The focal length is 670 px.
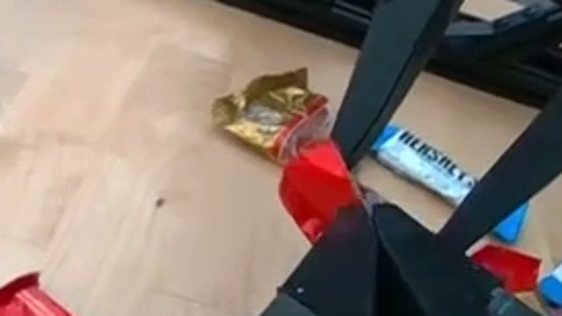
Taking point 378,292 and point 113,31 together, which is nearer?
point 378,292

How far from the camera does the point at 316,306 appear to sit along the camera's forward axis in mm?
71

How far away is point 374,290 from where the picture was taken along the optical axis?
7.6cm

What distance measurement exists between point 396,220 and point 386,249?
12mm

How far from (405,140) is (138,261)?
16.9 centimetres

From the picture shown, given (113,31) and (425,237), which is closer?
(425,237)

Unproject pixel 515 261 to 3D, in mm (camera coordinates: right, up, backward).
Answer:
(114, -50, -320)

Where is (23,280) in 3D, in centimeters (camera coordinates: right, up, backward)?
(-9.0, -4.3, -23.8)

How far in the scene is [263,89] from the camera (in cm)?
36.5

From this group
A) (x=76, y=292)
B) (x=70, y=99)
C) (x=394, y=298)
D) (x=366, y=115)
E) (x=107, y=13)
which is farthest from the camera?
(x=107, y=13)

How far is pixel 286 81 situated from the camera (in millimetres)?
371

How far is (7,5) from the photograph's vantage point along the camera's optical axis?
372 mm

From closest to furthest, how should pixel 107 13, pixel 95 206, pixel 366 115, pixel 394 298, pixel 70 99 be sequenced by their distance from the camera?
pixel 394 298 → pixel 366 115 → pixel 95 206 → pixel 70 99 → pixel 107 13

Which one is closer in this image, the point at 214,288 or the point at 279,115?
the point at 214,288

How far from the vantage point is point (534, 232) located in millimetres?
357

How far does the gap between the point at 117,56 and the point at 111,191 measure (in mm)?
103

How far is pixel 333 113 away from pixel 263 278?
0.432 feet

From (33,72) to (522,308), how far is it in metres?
0.310

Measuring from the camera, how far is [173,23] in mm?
407

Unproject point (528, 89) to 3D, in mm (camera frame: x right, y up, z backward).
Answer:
(172, 48, -453)

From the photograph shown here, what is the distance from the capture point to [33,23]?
366 mm

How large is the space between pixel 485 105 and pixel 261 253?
0.730 feet

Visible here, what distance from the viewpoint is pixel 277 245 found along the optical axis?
0.979 feet
